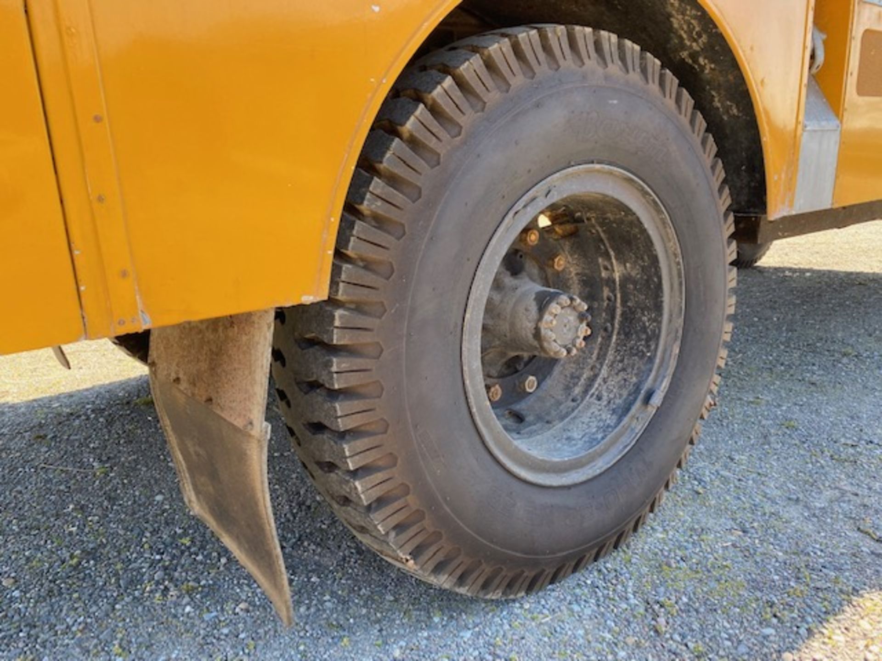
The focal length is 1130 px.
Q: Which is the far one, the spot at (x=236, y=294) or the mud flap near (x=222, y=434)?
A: the mud flap near (x=222, y=434)
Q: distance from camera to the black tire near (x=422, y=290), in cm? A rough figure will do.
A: 186 centimeters
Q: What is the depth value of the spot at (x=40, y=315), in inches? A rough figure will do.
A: 59 inches
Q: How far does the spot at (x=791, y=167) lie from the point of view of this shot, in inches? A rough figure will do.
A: 99 inches
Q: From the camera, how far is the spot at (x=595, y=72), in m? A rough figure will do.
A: 2.07 meters
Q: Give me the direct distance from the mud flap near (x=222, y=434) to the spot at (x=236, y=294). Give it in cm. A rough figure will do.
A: 37 centimeters
